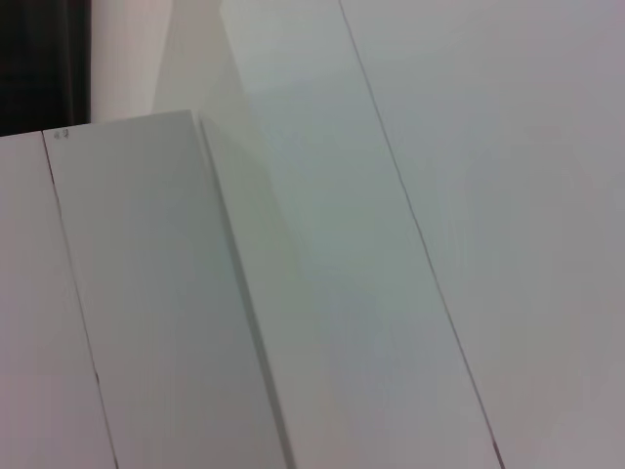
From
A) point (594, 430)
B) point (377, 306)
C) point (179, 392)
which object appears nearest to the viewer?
point (594, 430)

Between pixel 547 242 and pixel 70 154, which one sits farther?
pixel 70 154

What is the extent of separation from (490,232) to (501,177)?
0.173 ft

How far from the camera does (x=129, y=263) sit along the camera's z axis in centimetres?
126.4

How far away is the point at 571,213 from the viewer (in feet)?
1.53

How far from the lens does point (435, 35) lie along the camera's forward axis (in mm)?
553

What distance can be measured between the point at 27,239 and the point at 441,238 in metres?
0.98

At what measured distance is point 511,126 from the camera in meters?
0.50

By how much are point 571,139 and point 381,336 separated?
36.6 cm

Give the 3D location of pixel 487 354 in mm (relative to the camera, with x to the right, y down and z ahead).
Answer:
(163, 114, 574)

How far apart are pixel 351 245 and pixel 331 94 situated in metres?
0.19

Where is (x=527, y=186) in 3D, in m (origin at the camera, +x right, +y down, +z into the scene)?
(0.174, -0.042, 0.495)

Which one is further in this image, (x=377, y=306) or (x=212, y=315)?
(x=212, y=315)

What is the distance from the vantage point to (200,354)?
1.25 m

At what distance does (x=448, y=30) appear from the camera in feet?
1.76

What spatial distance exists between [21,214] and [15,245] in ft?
0.22

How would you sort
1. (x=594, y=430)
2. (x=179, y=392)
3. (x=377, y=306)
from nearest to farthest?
1. (x=594, y=430)
2. (x=377, y=306)
3. (x=179, y=392)

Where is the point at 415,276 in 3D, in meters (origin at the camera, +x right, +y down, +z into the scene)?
(0.106, 0.044, 0.648)

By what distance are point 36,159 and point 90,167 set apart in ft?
0.37

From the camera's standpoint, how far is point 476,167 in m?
0.54

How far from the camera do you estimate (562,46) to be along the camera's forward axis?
1.466 feet

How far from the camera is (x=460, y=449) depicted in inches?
25.37

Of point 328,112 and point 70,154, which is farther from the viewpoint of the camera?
point 70,154
